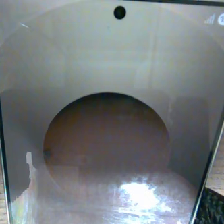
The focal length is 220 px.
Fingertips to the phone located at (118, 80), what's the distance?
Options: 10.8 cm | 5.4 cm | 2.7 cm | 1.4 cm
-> 5.4 cm
